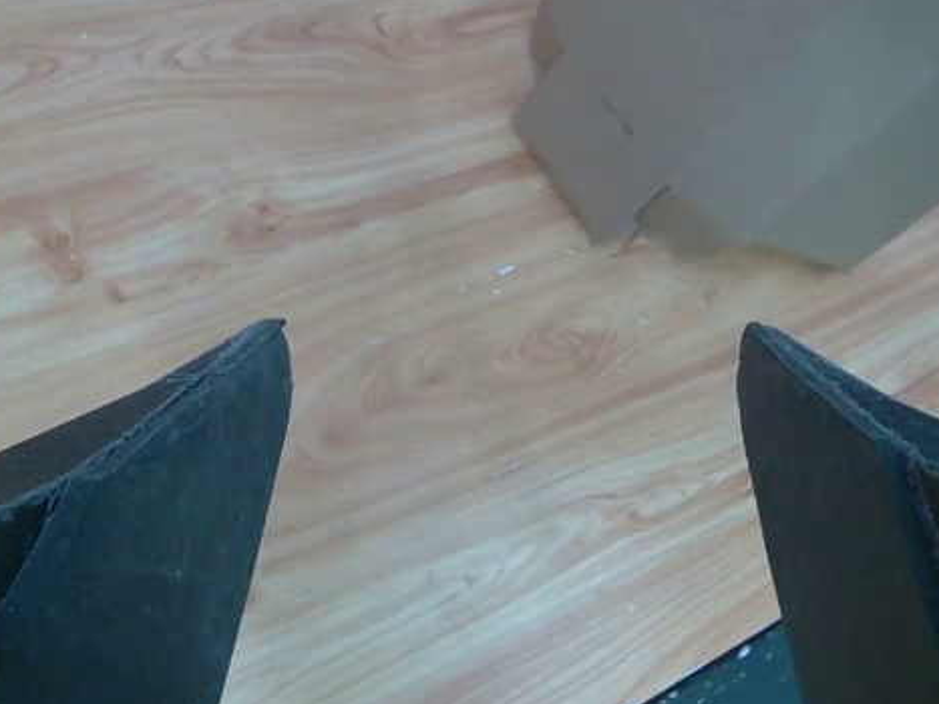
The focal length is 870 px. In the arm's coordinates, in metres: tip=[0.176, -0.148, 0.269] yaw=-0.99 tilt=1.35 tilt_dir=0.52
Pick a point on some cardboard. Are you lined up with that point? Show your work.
Cardboard: at (815, 39)
Going straight down, the gripper lands at: (343, 535)
Offset right in the image ≈ 0.160 m
Offset up in the image ≈ 0.184 m
Image right, in the arm's axes = (cos(yaw), sin(yaw)) = (cos(-0.99), sin(-0.99)) = (0.549, -0.836)
Image up, in the arm's axes = (-sin(yaw), cos(yaw)) = (0.836, 0.549)
Move = offset right × image right + offset up × image up = 0.160 × (0.549, -0.836) + 0.184 × (0.836, 0.549) = (0.242, -0.033) m
Goal = tip + move = (0.176, -0.148) + (0.242, -0.033) = (0.418, -0.181) m
Length of the move = √(0.242² + (-0.033)²) = 0.244 m
Lined up (within 0.02 m)? 0.244 ≥ 0.02, so no
